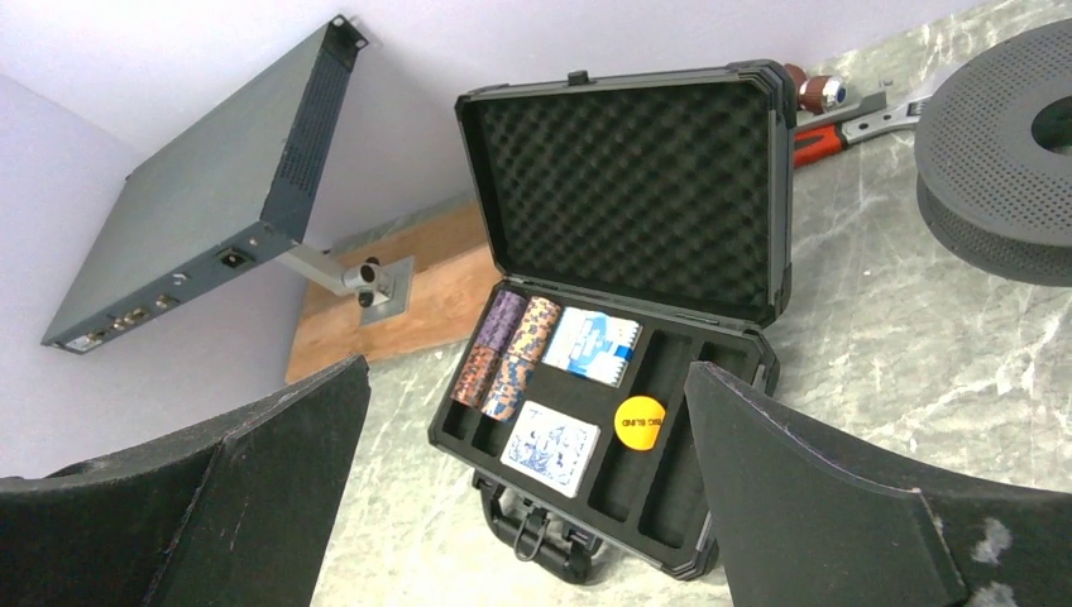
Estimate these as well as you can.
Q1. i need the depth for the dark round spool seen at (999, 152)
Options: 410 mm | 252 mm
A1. 410 mm

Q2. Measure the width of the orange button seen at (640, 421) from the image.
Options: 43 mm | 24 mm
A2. 43 mm

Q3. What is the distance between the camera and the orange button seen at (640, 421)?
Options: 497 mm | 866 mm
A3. 497 mm

